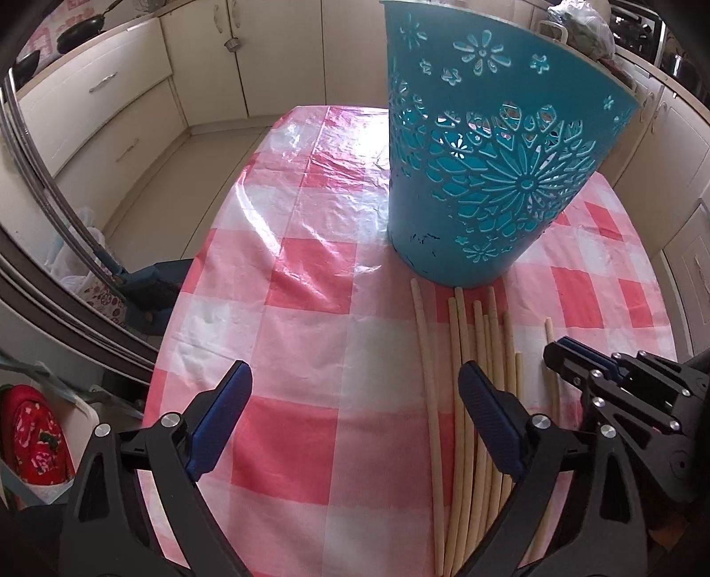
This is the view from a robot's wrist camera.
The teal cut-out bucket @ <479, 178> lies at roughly 0.096 metres from the camera.
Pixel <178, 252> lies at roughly 0.728 metres from the camera.
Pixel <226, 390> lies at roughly 0.089 metres from the camera.
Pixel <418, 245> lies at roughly 0.159 metres from the camera.
